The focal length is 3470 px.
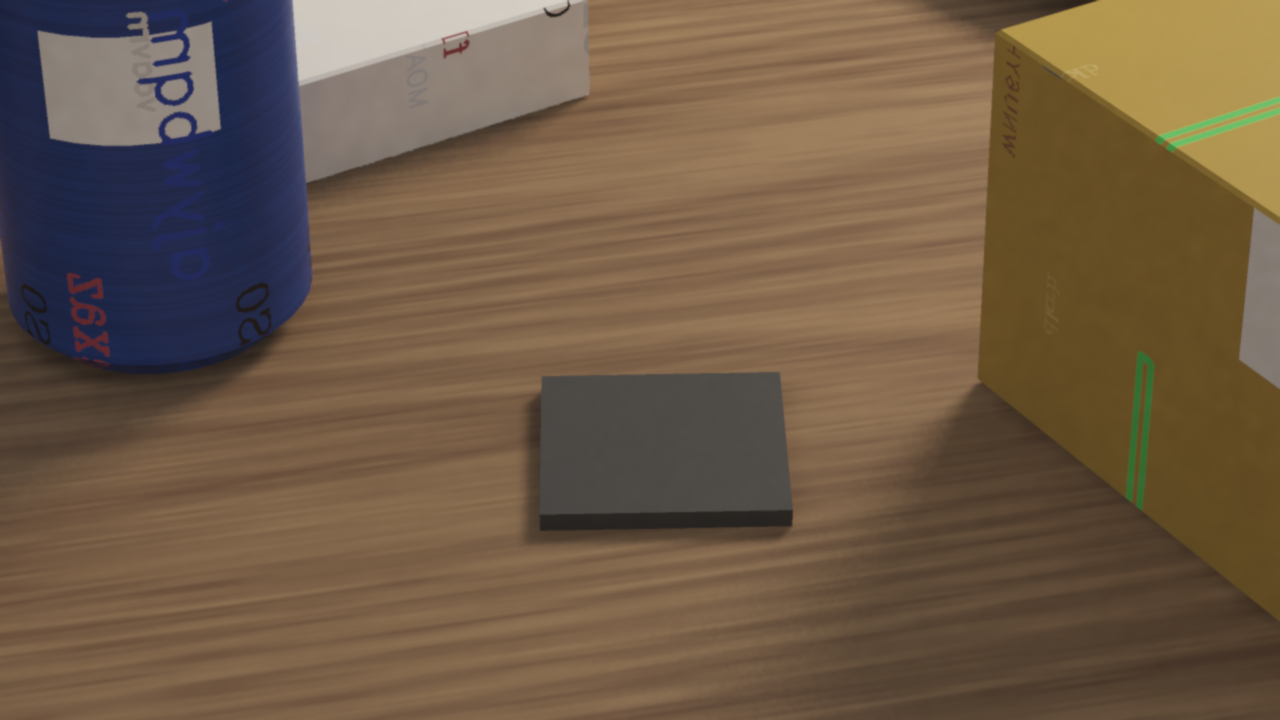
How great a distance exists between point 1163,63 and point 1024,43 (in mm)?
26

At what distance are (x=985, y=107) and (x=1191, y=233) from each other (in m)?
0.18

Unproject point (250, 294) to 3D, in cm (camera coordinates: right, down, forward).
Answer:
(-7.8, -1.3, 69.0)

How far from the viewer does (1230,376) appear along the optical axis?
61.5cm

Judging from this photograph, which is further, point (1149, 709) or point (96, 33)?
point (96, 33)

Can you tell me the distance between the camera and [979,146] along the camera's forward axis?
0.77 metres

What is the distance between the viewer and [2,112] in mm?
671

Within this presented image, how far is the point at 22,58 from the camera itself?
65.8cm

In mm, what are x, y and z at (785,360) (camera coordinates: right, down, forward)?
(29, 0, 700)

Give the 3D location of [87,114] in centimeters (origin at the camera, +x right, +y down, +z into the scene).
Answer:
(-10.5, -4.7, 65.9)

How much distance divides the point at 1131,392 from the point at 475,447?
0.13 m

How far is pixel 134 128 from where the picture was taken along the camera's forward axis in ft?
2.17

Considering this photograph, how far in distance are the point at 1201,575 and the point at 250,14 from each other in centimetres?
20.8

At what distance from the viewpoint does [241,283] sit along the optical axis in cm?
68.8

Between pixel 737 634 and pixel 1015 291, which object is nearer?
pixel 737 634

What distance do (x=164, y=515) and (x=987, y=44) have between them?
0.26 meters

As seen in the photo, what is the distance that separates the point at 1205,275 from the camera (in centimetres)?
61.3

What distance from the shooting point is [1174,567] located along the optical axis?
25.17 inches

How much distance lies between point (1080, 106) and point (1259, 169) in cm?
4.1

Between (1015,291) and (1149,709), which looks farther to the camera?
(1015,291)

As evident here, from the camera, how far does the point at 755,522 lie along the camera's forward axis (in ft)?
2.13
